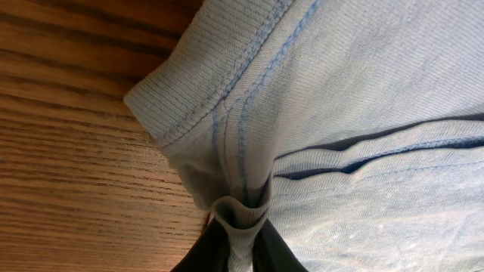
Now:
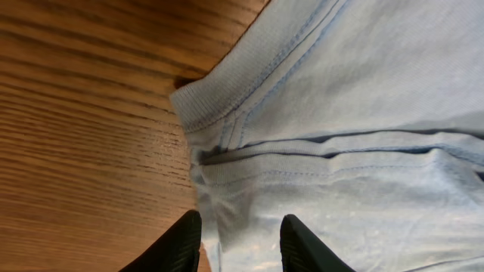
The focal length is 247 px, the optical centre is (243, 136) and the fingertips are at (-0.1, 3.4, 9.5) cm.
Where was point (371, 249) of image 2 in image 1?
[406, 262]
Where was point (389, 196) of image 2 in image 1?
[427, 199]
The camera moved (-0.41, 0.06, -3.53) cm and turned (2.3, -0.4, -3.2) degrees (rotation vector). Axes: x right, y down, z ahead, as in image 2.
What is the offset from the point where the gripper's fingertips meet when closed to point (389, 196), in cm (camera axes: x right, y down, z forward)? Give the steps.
Same point in image 1: (427, 199)
Lens distortion: small
Without the rotation = (427, 199) rotated by (-2.3, 0.4, 3.2) degrees = (428, 220)
Parallax in x = 428 − 389 = 39 px
Pixels from centre = 428 − 243 = 185 px
Depth = (focal length × move right − pixels from centre × move ahead) / parallax = (247 × (-0.41) − 185 × (-3.53)) / 39 = (-101.27 − (-653.05)) / 39 = 551.78 / 39 = 14.1 cm
Right of the camera = (x − centre x) × depth / focal length = (389 − 243) × 14.1 / 247 = 8.3 cm
Down from the camera = (y − centre y) × depth / focal length = (196 − 136) × 14.1 / 247 = 3.4 cm
From the fingertips = (right, down, depth) − fingertips = (8.3, 3.4, 14.1) − (-0.1, 3.4, 9.5) = (8.4, 0.0, 4.6) cm
Would closing now pinch that exact spot? no
